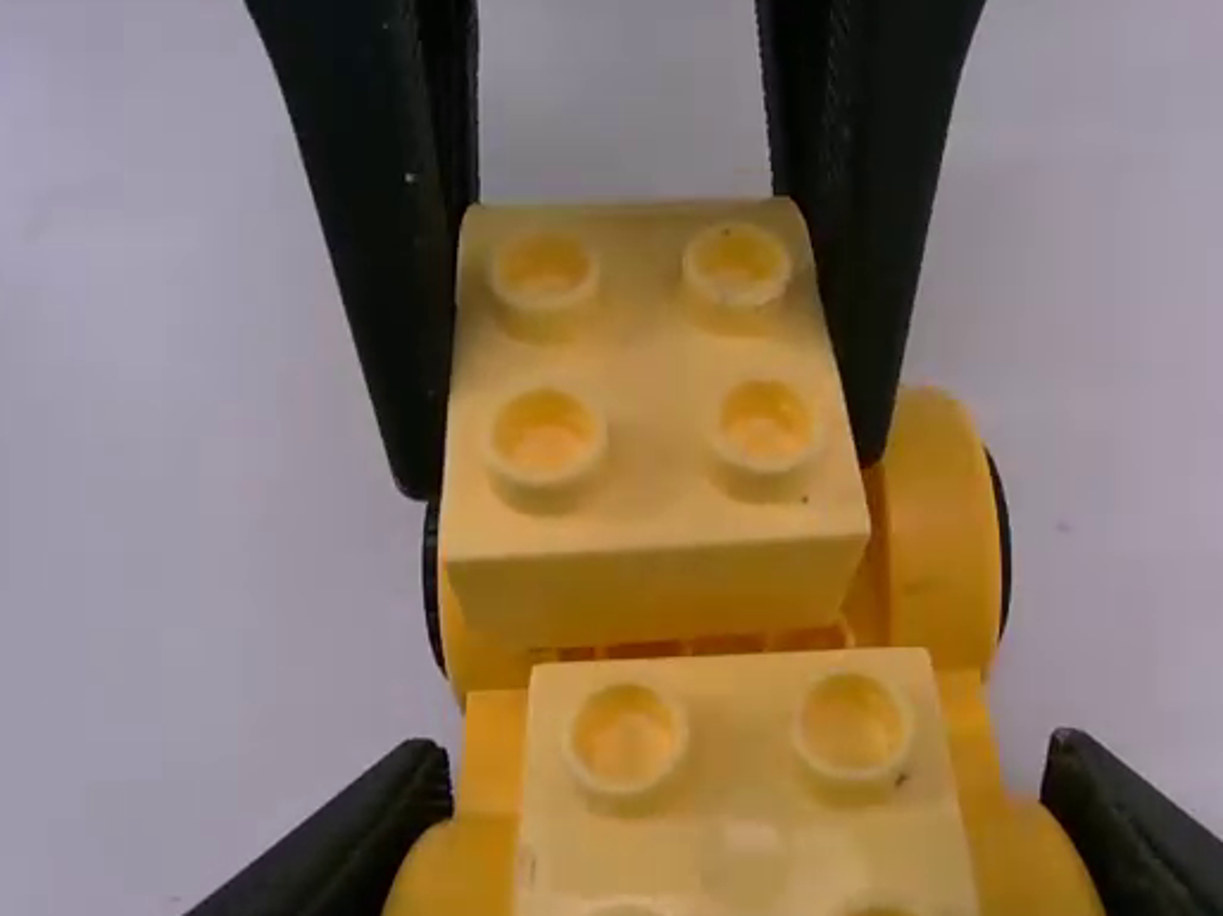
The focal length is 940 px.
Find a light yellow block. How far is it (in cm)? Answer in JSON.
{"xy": [741, 836], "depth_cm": 6.6}
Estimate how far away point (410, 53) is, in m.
0.07
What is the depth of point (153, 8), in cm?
19.8
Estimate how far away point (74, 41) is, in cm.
19.0
